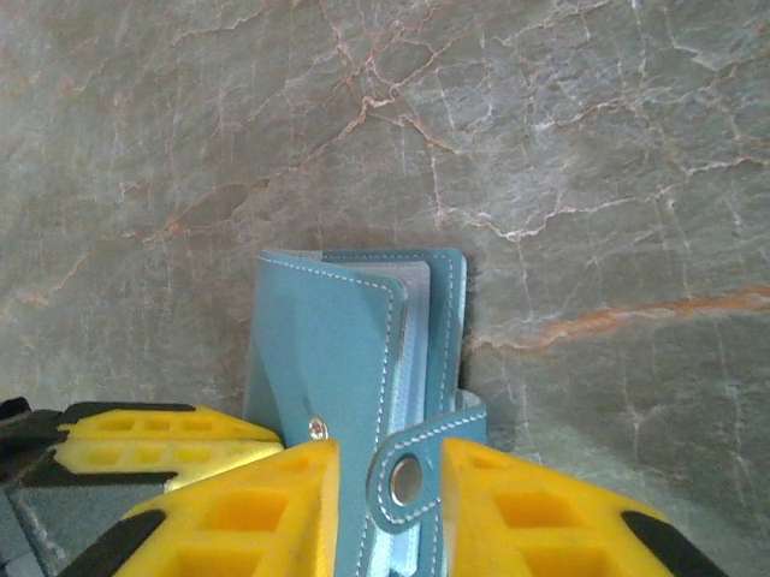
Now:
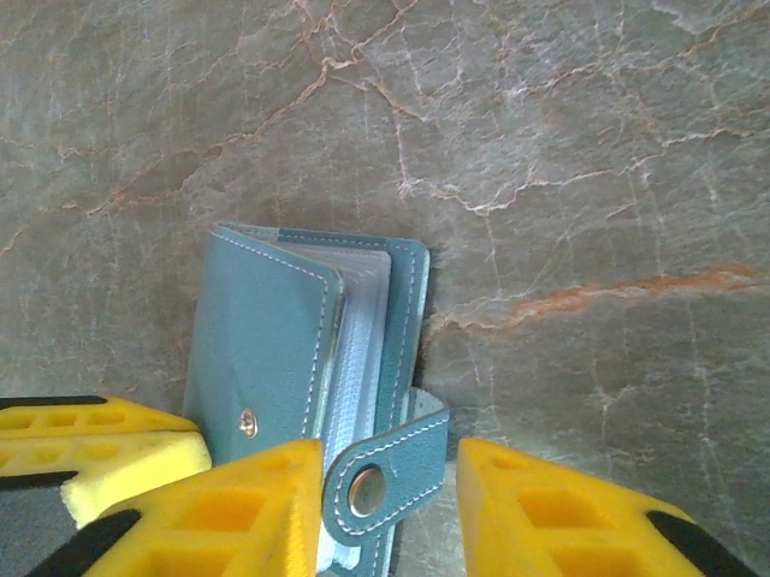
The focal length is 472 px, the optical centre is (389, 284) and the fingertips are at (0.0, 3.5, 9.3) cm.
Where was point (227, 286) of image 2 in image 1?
[279, 304]
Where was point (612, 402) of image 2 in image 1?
[644, 420]
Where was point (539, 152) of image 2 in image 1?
[567, 181]
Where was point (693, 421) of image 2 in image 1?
[725, 440]
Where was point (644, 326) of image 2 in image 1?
[673, 346]
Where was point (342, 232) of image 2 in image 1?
[382, 249]
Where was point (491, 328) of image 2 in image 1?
[523, 348]
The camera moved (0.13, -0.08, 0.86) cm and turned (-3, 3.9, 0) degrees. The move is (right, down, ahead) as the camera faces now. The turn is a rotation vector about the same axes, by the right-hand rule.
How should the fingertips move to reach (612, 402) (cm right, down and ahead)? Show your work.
In image 1: (644, 420)
Lens distortion: small
With the camera's turn undone = (644, 420) rotated by (3, -3.9, 0) degrees = (601, 390)
Shift in y = 390 - 402 = -12 px
Pixels from centre = 390 - 284 = 106 px
Depth = (focal length * move down - pixels from centre * move ahead) / shift = (472 * (-0.08) - 106 * 0.86) / (-12) = (-37.76 - 91.16) / (-12) = -128.92 / (-12) = 10.7 cm
Right of the camera = (x - centre x) * depth / focal length = (612 - 389) * 10.7 / 472 = 5.1 cm
Down from the camera = (y - centre y) * depth / focal length = (402 - 284) * 10.7 / 472 = 2.7 cm
From the fingertips = (right, down, depth) - fingertips = (5.1, 2.7, 10.7) - (0.0, 3.5, 9.3) = (5.1, -0.8, 1.4) cm
Is that point where the fingertips would close? no
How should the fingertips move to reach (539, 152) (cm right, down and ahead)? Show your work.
In image 1: (567, 181)
Lens distortion: small
With the camera's turn undone = (567, 181) rotated by (3, -3.9, 0) degrees = (533, 157)
Shift in x = 533 - 539 = -6 px, too small to triangulate
Estimated depth ~ 12.1 cm
Right of the camera = (x - centre x) * depth / focal length = (539 - 389) * 12.1 / 472 = 3.8 cm
Down from the camera = (y - centre y) * depth / focal length = (152 - 284) * 12.1 / 472 = -3.4 cm
From the fingertips = (right, down, depth) - fingertips = (3.8, -3.4, 12.1) - (0.0, 3.5, 9.3) = (3.8, -6.9, 2.8) cm
Is that point where the fingertips would close? no
